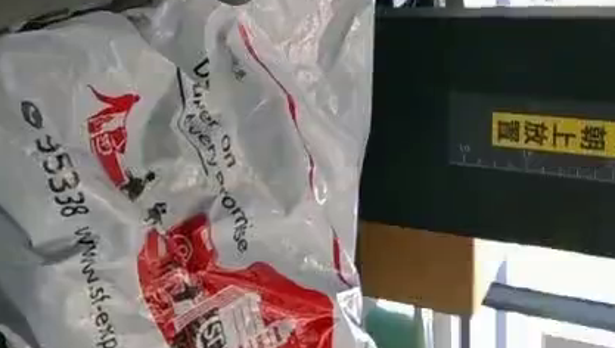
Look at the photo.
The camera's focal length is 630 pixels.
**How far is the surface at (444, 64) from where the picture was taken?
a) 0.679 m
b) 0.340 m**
b

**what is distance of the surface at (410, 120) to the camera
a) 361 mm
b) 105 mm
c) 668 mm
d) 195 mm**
a

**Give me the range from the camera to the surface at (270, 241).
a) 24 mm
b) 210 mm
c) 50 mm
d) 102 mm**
b

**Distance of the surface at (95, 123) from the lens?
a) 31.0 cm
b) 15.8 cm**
b

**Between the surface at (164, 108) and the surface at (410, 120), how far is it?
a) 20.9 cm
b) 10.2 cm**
a

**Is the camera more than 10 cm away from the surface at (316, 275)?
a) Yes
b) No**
a

